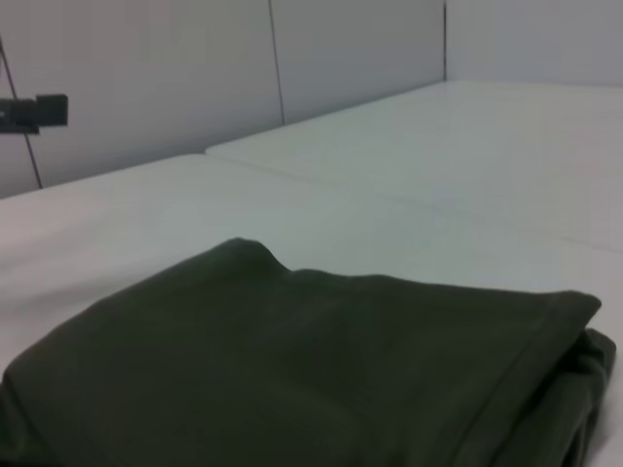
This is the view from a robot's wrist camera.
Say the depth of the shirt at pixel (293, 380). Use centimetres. approx. 31.3cm
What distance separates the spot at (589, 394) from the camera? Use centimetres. approx. 27.0cm
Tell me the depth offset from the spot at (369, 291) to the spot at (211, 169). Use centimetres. approx. 36.2cm
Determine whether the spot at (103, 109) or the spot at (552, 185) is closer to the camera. the spot at (552, 185)
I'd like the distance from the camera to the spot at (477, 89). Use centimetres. approx. 107.4cm
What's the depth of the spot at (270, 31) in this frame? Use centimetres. approx. 93.6cm
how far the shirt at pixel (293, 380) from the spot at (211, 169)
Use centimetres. approx. 49.4cm
